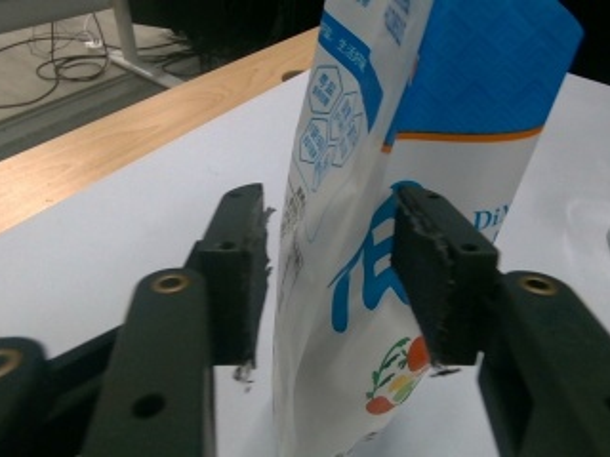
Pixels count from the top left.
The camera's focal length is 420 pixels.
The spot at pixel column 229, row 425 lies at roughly 17.5 cm from the camera.
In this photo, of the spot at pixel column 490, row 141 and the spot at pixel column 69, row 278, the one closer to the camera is the spot at pixel column 490, row 141.
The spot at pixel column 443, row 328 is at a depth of 8.0 cm.
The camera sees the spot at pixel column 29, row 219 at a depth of 25.1 cm.
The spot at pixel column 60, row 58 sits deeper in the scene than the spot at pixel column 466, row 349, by 176.4 cm.
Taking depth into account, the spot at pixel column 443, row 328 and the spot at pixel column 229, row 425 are 12.9 cm apart.
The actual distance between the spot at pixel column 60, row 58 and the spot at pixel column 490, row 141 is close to 221.6 cm.
